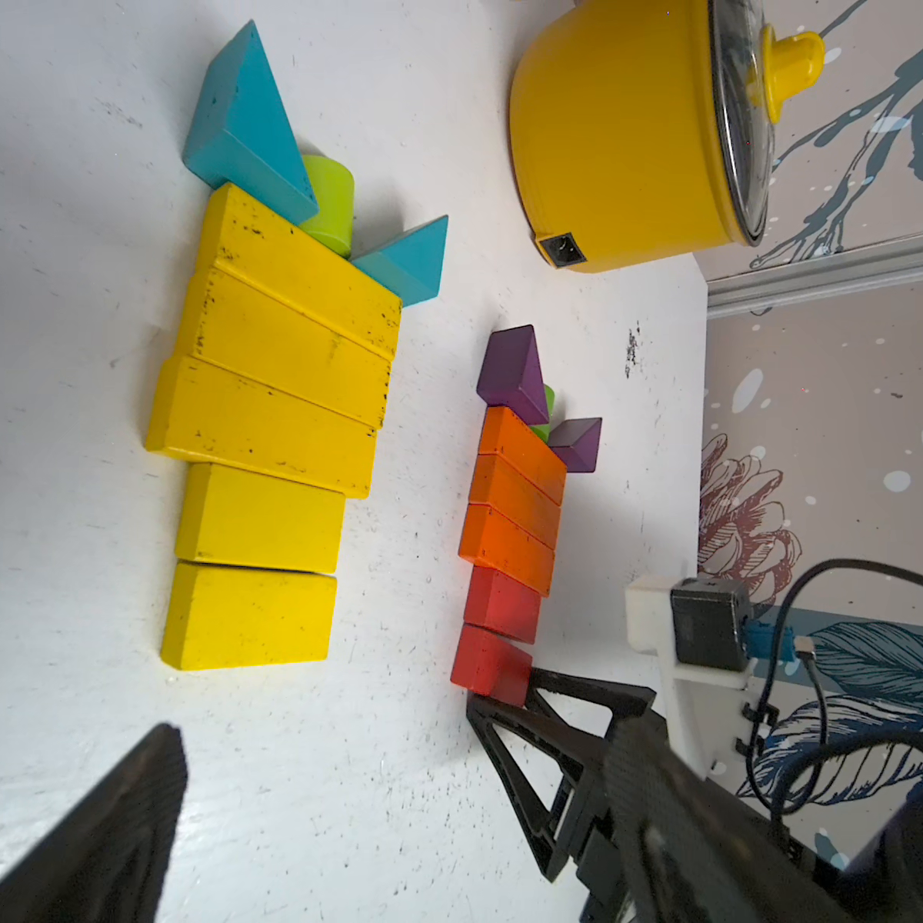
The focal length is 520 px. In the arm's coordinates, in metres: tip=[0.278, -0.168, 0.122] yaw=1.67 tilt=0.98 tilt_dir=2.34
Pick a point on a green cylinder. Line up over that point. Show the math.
Green cylinder: at (334, 184)
Going straight down, the gripper lands at: (139, 638)
Offset right in the picture ≈ 0.062 m
Offset up in the picture ≈ 0.159 m
Picture right, in the arm's axes = (cos(yaw), sin(yaw)) = (cos(1.67), sin(1.67)) = (-0.099, 0.995)
Picture up, in the arm's axes = (-sin(yaw), cos(yaw)) = (-0.995, -0.099)
Move = offset right × picture right + offset up × picture up = 0.062 × (-0.099, 0.995) + 0.159 × (-0.995, -0.099) = (-0.164, 0.046) m
Target = tip + move = (0.278, -0.168) + (-0.164, 0.046) = (0.114, -0.122) m
Distance to move = √((-0.164)² + 0.046²) = 0.170 m
Lined up to begin with (within 0.02 m)? 0.170 ≥ 0.02, so no
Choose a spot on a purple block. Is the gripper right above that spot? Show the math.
Purple block: at (508, 386)
Going straight down, the gripper lands at: (139, 638)
Offset right in the picture ≈ 0.190 m
Offset up in the picture ≈ 0.099 m
Picture right, in the arm's axes = (cos(yaw), sin(yaw)) = (cos(1.67), sin(1.67)) = (-0.099, 0.995)
Picture up, in the arm's axes = (-sin(yaw), cos(yaw)) = (-0.995, -0.099)
Move = offset right × picture right + offset up × picture up = 0.190 × (-0.099, 0.995) + 0.099 × (-0.995, -0.099) = (-0.117, 0.179) m
Target = tip + move = (0.278, -0.168) + (-0.117, 0.179) = (0.161, 0.011) m
Distance to move = √((-0.117)² + 0.179²) = 0.214 m
Lined up (within 0.02 m)? 0.214 ≥ 0.02, so no
